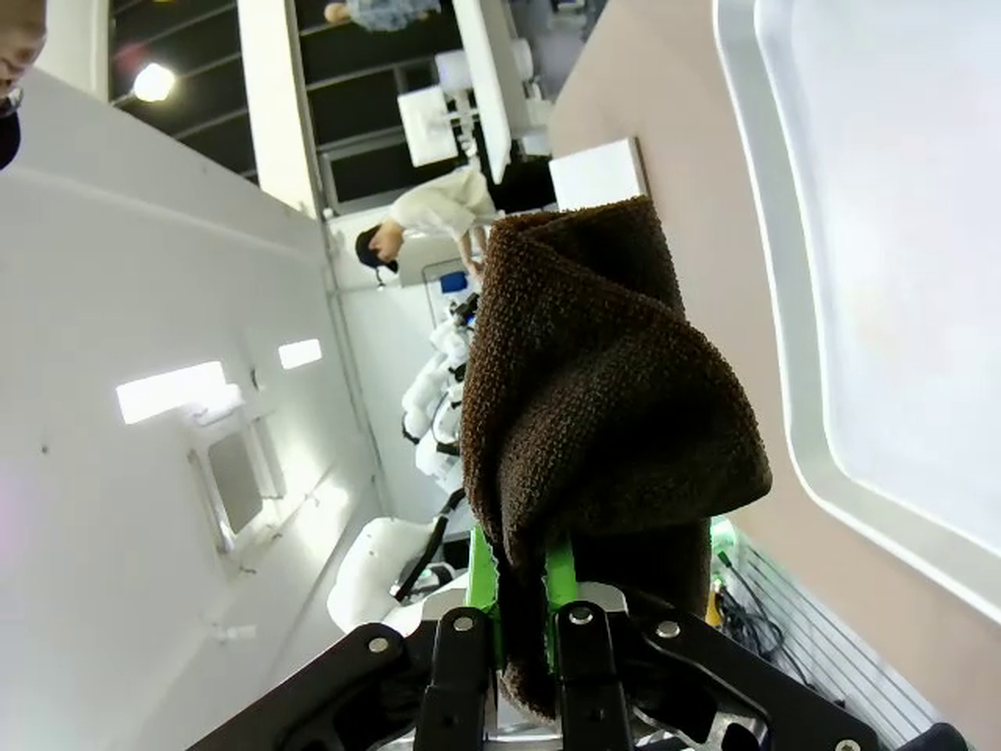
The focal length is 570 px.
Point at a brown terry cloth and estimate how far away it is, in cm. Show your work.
Position in the image: (602, 391)
Edge pixels: (465, 481), (756, 421)
Apparent span = √((756 - 465)² + (481 - 421)²) = 297 px
Physical span ≈ 7.0 cm
Depth = focal length × physical span / apparent span = 570 × 7.0 / 297 = 13.4 cm
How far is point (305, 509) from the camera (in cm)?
370.1
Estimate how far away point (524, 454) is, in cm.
12.5
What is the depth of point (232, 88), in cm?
478.5
